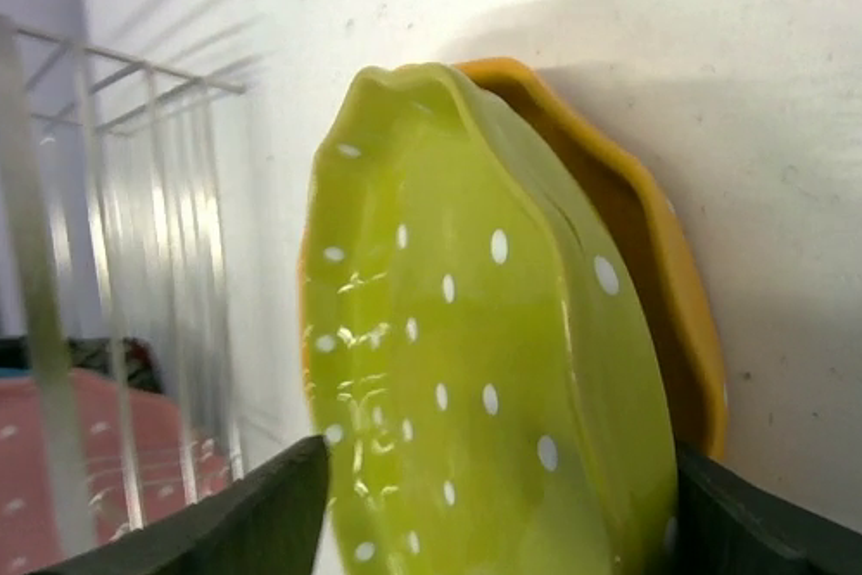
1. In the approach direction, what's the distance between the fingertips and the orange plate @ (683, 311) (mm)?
Approximately 18 mm.
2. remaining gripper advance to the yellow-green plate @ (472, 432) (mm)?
Looks like 29 mm.
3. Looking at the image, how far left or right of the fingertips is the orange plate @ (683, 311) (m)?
About 0.041 m to the right, I think.
